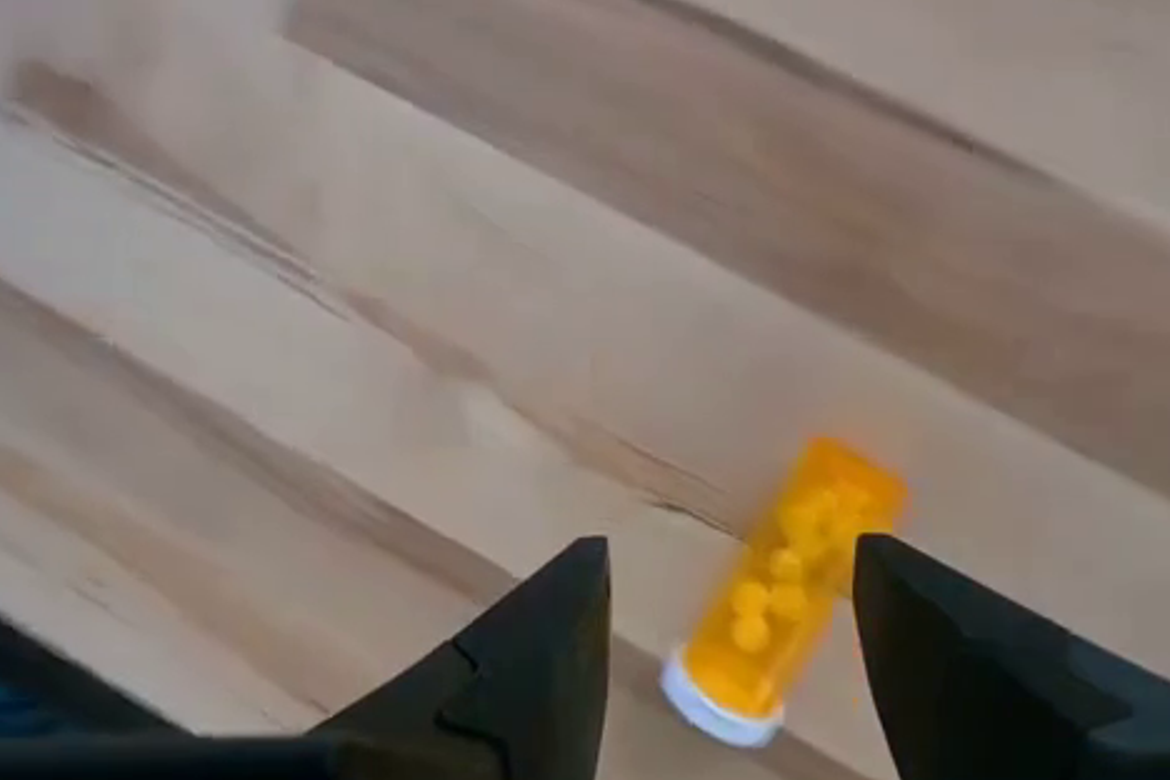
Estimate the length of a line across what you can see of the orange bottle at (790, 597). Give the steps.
True span ≈ 2.6 cm
Edge pixels: (736, 565), (832, 622)
Span in pixels = √((832 - 736)² + (622 - 565)²) = 112 px
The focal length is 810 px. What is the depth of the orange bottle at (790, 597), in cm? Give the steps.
Distance = focal length · true span / span in pixels = 810 · 2.6 / 112 = 18.8 cm
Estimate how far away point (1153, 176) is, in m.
0.157
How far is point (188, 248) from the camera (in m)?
0.204
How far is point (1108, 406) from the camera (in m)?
0.167
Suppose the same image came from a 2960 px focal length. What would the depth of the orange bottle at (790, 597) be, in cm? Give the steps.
Distance = focal length · true span / span in pixels = 2960 · 2.6 / 112 = 68.7 cm
